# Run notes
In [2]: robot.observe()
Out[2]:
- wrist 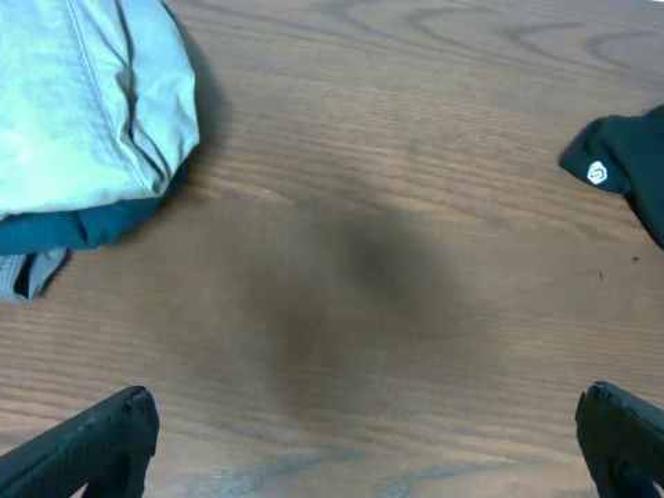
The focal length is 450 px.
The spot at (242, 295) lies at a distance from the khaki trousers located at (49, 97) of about 0.168 metres.
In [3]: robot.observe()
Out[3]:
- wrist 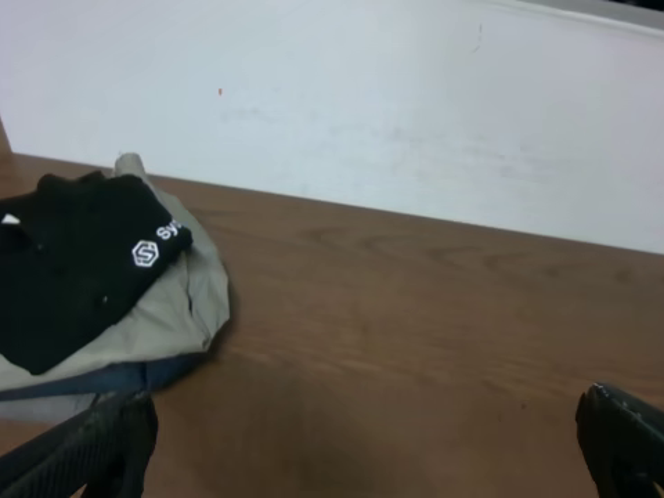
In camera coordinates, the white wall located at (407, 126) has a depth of 0.690 metres.
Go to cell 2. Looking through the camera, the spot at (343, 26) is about 0.468 metres away.
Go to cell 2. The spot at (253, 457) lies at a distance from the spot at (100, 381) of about 0.114 metres.
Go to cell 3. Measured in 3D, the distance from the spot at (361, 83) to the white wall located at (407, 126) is 0.095 metres.
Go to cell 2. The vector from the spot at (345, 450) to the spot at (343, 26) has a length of 0.403 metres.
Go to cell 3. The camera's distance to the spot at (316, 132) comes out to 0.714 metres.
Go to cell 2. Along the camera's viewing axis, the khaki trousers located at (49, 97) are 0.269 metres out.
